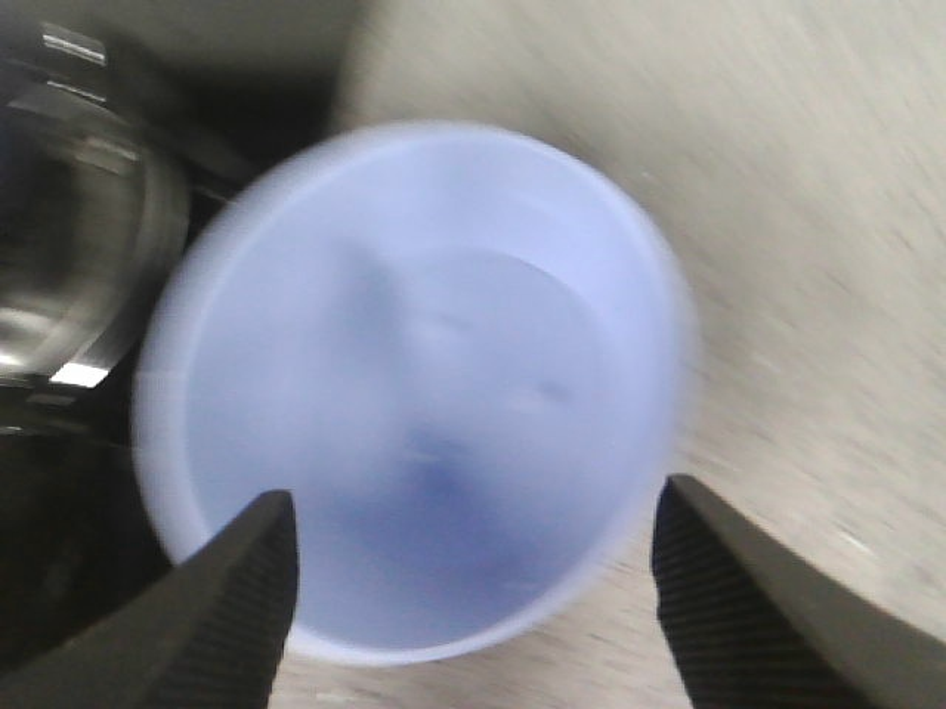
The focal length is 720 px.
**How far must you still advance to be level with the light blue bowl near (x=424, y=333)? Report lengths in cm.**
~15.1 centimeters

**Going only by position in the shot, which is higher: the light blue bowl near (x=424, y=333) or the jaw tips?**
the light blue bowl near (x=424, y=333)

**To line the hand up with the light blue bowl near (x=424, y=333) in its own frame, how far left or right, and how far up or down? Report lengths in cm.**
left: 1.8 centimeters and down: 2.0 centimeters

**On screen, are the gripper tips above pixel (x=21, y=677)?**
yes

